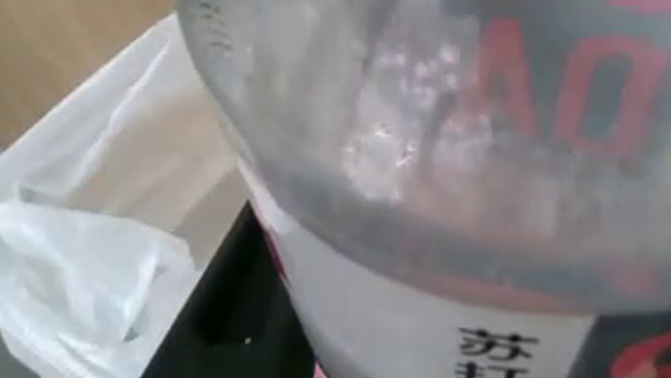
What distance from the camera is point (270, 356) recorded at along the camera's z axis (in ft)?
0.267

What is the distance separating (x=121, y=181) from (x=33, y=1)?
0.925ft

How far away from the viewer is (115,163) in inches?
13.60

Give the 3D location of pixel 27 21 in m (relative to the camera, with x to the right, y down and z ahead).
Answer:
(-0.234, -0.130, 0.543)

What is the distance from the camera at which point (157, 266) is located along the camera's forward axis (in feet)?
0.954

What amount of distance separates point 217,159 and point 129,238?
0.316 ft

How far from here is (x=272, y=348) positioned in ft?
0.271

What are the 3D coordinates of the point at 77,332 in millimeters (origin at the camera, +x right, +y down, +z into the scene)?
(-104, 59, 290)

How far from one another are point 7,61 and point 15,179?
23.0 cm

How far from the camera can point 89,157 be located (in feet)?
1.109

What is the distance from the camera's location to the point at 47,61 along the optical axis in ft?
1.686

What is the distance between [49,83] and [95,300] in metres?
0.264

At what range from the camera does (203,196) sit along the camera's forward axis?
1.295 ft

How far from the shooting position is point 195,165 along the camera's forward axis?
0.382 metres

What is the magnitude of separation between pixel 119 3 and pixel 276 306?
50.9 cm

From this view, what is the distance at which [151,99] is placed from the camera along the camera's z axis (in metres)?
0.350

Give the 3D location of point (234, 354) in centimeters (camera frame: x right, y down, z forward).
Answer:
(-1.2, 2.0, 8.2)

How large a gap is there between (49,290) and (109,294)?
31 mm
